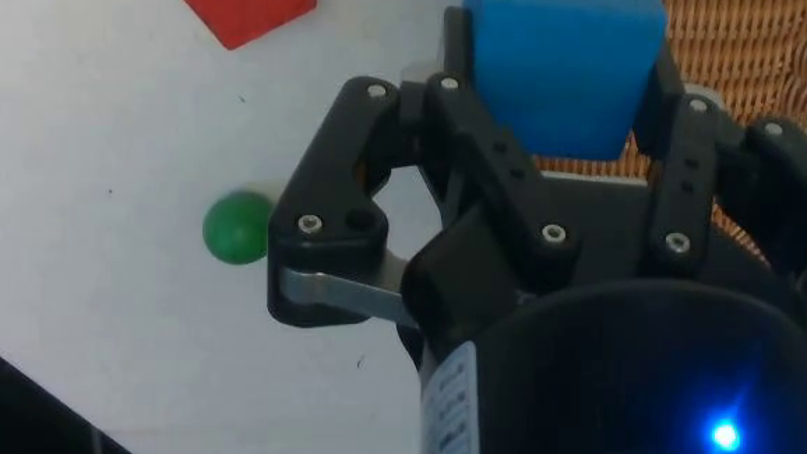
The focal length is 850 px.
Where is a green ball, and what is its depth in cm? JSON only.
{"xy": [233, 228], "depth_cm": 49.3}
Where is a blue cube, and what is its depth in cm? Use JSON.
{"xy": [573, 53], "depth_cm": 20.1}
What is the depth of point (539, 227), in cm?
13.7
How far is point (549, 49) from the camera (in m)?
0.200
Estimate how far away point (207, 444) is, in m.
0.706
